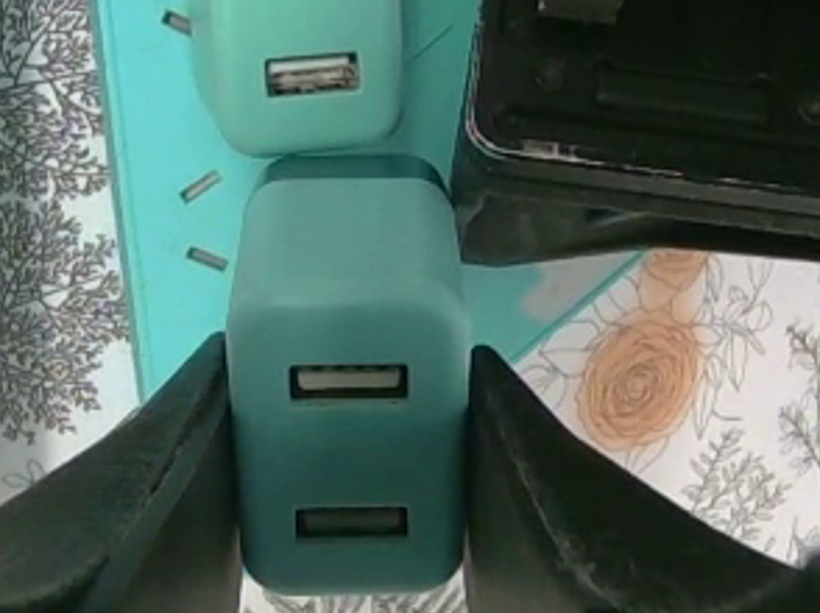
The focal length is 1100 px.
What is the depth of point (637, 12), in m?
0.129
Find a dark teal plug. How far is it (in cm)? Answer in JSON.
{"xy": [347, 397], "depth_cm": 11.6}
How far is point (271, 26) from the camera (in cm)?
14.3
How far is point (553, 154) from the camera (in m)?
0.122
